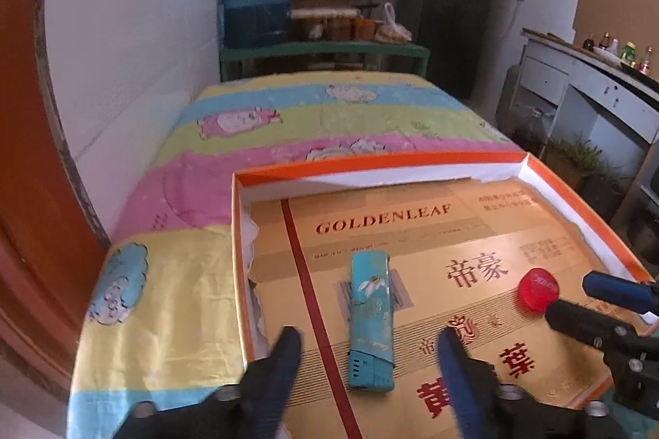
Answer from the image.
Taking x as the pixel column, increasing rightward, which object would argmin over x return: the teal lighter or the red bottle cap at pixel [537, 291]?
The teal lighter
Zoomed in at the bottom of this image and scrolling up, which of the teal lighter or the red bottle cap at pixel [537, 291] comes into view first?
The teal lighter
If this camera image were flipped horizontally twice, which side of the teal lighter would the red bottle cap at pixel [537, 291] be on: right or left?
Right
